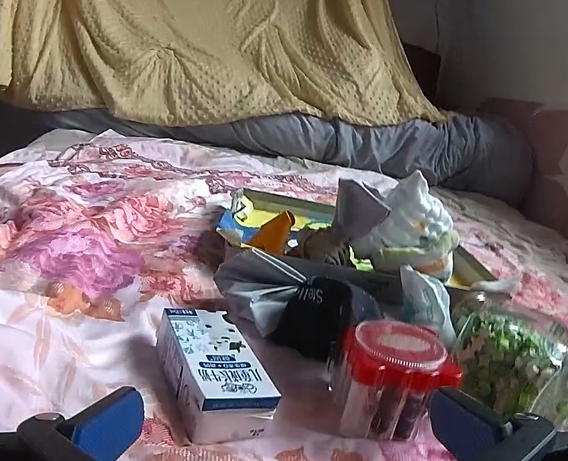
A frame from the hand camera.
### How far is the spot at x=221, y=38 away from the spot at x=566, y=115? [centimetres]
Straight line: 118.3 centimeters.

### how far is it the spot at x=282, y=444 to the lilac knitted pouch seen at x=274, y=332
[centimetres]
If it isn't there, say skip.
skip

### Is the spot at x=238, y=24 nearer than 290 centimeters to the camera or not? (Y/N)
Y.

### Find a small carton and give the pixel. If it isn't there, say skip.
x=217, y=379

